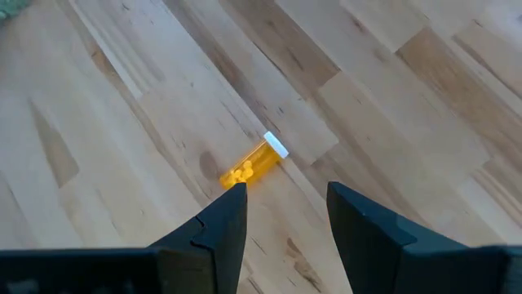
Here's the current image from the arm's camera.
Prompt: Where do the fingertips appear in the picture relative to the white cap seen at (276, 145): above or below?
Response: below

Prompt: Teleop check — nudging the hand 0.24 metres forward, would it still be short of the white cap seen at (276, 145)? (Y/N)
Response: N

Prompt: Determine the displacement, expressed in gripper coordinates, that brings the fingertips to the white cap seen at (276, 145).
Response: left: 0.003 metres, down: 0.023 metres, forward: 0.117 metres

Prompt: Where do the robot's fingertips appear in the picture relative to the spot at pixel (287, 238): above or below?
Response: above

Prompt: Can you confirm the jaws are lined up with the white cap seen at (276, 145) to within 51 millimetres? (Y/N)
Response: Y

